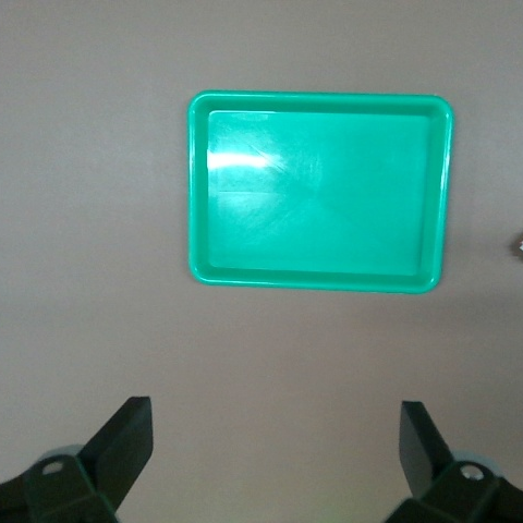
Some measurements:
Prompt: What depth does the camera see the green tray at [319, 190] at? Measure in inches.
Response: 22.6 inches

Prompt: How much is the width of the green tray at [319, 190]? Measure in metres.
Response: 0.336 metres

